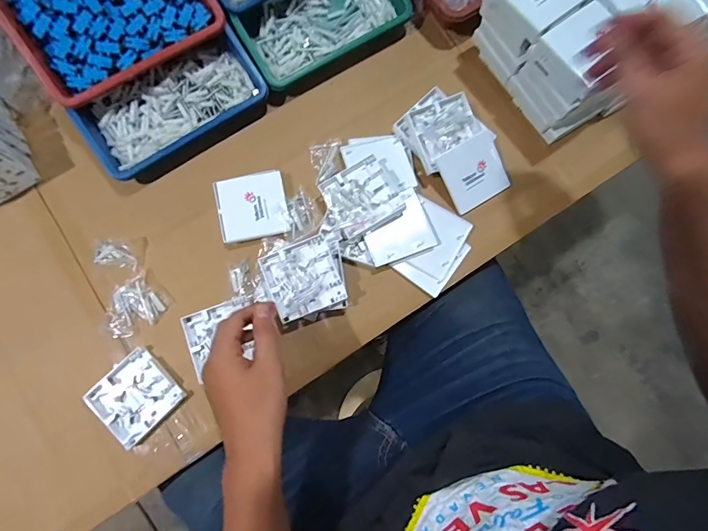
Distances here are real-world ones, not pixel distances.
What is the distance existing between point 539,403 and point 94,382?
0.530m

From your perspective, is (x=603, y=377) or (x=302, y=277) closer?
(x=302, y=277)

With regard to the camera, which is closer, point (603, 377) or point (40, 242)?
point (40, 242)

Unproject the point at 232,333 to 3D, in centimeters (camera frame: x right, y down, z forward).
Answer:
(-11.8, 6.5, 37.2)

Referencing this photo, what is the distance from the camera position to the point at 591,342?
1.233 metres

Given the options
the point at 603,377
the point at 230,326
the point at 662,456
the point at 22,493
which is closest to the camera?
the point at 230,326

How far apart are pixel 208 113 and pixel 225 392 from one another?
15.42 inches

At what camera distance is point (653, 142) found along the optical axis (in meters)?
0.370

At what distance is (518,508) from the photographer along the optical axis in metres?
0.288

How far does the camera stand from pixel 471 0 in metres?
0.562

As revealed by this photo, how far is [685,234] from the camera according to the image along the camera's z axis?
37.9 cm

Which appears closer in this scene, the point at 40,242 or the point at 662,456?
the point at 40,242

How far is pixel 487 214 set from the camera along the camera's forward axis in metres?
0.534

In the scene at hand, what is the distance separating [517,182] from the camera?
21.43 inches

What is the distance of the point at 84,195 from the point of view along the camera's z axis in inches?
20.76

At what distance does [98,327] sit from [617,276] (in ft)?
4.607

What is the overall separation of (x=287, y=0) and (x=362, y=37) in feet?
0.397

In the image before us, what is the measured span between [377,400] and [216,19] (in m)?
0.537

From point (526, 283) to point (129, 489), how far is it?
1.148 meters

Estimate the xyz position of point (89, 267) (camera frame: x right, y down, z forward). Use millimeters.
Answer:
(-356, 2, 510)

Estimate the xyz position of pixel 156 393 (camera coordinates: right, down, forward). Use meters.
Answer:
(-0.244, 0.157, 0.473)

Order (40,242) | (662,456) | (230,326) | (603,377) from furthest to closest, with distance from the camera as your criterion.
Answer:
(603,377), (662,456), (40,242), (230,326)

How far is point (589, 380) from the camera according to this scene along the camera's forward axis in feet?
3.796
